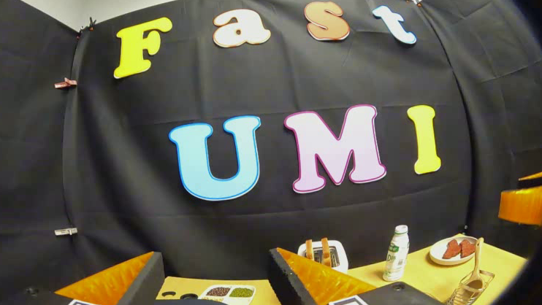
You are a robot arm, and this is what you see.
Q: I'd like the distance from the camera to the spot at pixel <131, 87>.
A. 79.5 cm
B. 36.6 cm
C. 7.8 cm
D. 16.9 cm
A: A
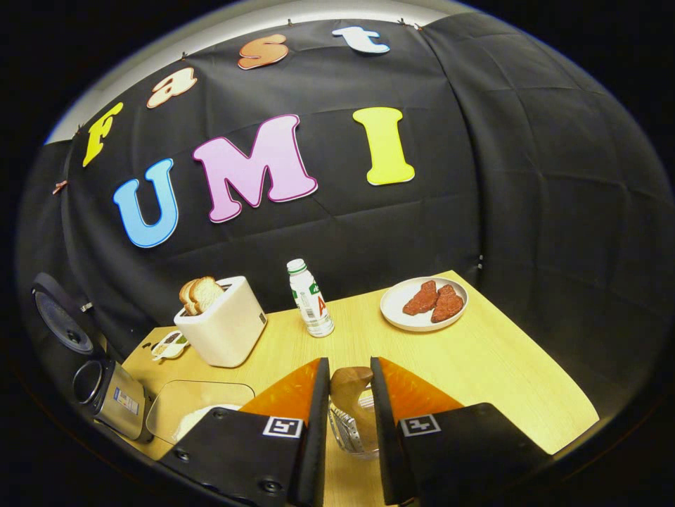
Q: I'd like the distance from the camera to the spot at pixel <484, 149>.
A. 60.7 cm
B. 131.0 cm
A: A
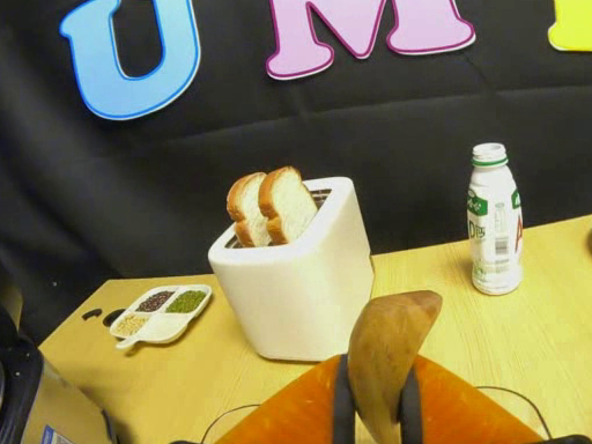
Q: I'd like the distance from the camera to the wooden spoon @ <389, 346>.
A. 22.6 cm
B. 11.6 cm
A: B
